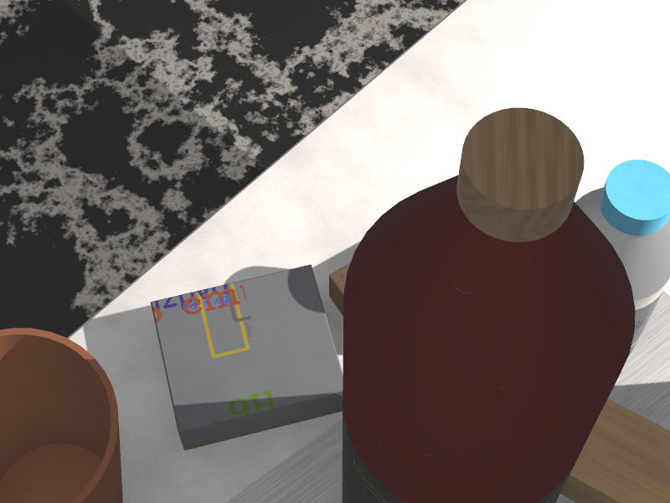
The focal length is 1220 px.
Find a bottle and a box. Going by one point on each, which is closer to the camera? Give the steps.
Bottle: at (482, 327), depth ≈ 32.6 cm
Box: at (248, 356), depth ≈ 58.4 cm
Comparison: 32.6 < 58.4
Answer: bottle
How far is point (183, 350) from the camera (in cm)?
58.5
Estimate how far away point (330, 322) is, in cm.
62.3
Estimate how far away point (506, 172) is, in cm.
29.7
